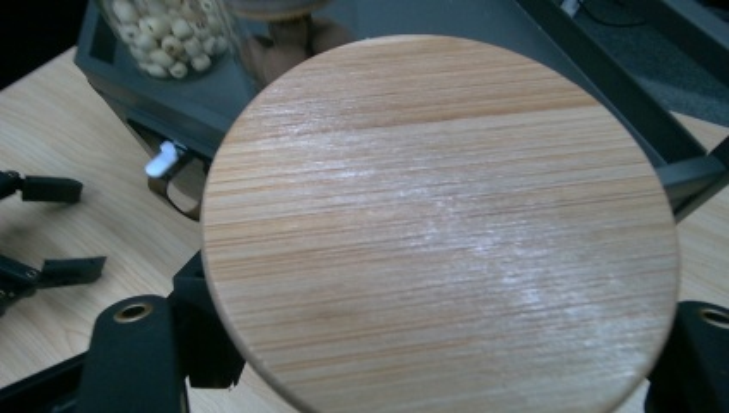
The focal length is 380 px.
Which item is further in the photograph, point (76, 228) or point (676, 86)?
point (676, 86)

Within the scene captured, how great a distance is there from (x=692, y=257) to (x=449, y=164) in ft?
1.048

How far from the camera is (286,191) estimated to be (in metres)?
0.068

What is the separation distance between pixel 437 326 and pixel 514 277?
16 mm

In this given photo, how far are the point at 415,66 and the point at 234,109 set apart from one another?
0.168 meters

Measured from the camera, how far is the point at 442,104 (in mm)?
77

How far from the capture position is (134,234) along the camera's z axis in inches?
12.43

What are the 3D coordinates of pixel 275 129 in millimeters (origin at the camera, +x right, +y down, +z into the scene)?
(-17, -15, 74)

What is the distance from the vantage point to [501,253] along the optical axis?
63 mm

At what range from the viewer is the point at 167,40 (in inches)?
8.53

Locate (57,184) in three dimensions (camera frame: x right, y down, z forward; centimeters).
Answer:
(-26.0, -1.8, 31.5)

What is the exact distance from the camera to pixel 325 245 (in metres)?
0.064

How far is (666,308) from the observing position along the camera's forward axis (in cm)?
6.1

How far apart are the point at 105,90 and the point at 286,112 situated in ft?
0.729

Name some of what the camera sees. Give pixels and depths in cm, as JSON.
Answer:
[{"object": "wooden table", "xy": [93, 172], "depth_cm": 35.7}, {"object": "round wooden lid", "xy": [442, 226], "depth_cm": 6.5}, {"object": "dark grey rack", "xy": [129, 95], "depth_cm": 21.9}]

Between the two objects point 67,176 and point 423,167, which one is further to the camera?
point 67,176

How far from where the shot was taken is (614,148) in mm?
73

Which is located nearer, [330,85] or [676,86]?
[330,85]
